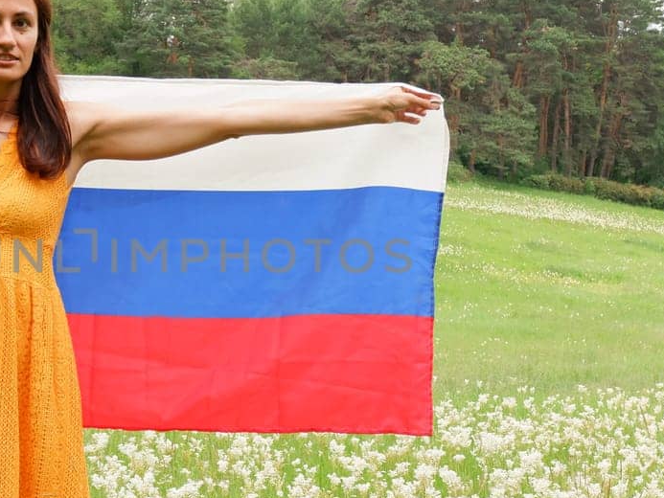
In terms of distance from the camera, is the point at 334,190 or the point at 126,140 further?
the point at 334,190

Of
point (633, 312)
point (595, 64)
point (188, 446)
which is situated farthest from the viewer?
point (595, 64)

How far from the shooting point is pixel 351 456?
8.62 metres

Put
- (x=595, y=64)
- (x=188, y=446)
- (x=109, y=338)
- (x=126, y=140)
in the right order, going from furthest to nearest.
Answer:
(x=595, y=64) → (x=188, y=446) → (x=109, y=338) → (x=126, y=140)

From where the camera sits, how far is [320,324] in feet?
19.2

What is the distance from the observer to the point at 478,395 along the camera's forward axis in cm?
1288

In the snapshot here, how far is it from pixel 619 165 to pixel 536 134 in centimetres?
881

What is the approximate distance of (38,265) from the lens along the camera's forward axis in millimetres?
3740

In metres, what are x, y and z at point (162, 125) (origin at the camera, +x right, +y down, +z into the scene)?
(-0.65, -0.47, 4.27)

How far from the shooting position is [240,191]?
19.5ft

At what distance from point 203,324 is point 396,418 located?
43.5 inches

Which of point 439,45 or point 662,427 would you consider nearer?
point 662,427

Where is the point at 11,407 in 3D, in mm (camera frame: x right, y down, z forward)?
(-1035, 515, 3572)

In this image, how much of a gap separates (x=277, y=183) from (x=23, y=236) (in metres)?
2.39

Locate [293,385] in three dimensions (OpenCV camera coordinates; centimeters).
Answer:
(-20, 70, 585)

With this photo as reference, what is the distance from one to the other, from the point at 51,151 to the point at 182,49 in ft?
194

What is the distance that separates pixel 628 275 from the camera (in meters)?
32.2

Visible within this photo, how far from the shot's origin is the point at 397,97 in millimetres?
4832

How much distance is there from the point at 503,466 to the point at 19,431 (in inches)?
212

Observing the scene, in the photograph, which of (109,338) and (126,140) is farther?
(109,338)

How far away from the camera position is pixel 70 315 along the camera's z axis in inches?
224

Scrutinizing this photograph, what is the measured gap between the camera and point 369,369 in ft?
19.1

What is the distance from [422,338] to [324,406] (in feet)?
1.99
